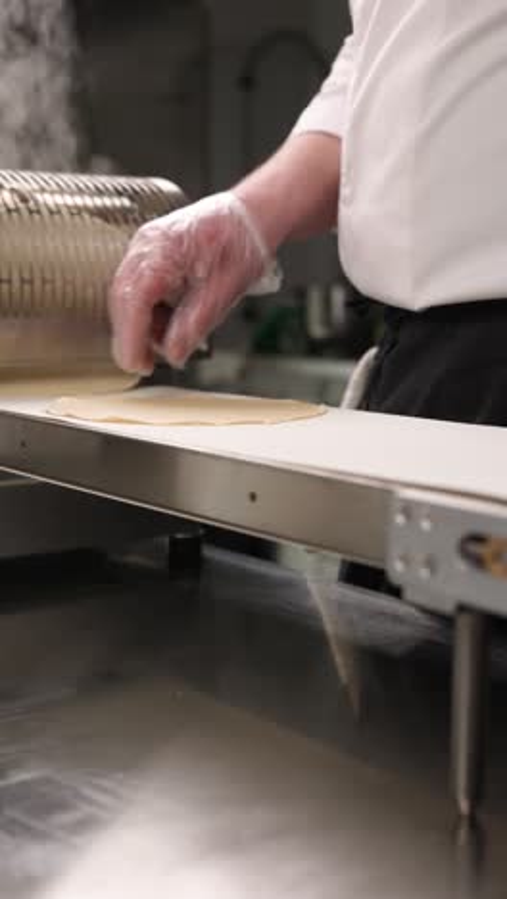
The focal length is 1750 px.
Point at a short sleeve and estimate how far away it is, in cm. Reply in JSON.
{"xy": [331, 97], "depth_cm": 143.2}
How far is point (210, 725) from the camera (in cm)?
108.2
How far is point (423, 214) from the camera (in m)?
1.27
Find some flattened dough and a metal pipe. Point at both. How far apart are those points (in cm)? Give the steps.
Flattened dough: at (181, 408), depth ≈ 122.9 cm
Metal pipe: at (469, 709), depth ≈ 93.2 cm
Offset across the image ≈ 23.6 cm
Depth offset = 122.9 - 93.2 = 29.7 cm
Distance = √(offset across the image² + depth offset²) = √(23.6² + 29.7²) = 37.9 cm
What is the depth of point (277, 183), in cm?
139.4
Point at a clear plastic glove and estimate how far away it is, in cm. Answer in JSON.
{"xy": [185, 281], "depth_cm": 135.6}
